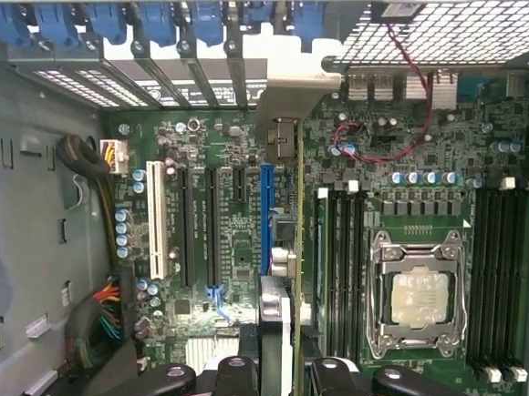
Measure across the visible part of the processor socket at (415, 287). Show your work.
True size ≈ 8.3 cm
Endpoints: (414, 244), (417, 348)
Size in pixels = √((417 - 414)² + (348 - 244)²) = 104 px
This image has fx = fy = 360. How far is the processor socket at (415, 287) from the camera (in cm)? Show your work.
Distance from the camera = focal length × true size / size in pixels = 360 × 8.3 / 104 = 28.7 cm
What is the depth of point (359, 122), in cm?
26.4
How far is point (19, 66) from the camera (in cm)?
16.2
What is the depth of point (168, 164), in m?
0.259
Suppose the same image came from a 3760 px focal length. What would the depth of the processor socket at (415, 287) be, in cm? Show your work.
Distance from the camera = focal length × true size / size in pixels = 3760 × 8.3 / 104 = 300.1 cm
